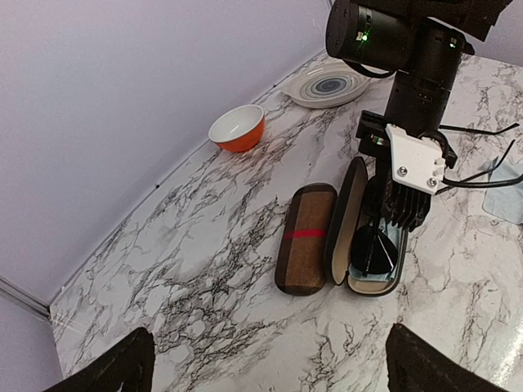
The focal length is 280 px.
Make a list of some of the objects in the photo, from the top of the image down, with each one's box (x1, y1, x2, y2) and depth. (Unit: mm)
- white plate: [281, 63, 370, 109], 570 mm
- orange white bowl: [208, 105, 265, 153], 554 mm
- open glasses case: [324, 157, 408, 296], 279 mm
- brown wooden case: [275, 184, 337, 296], 294 mm

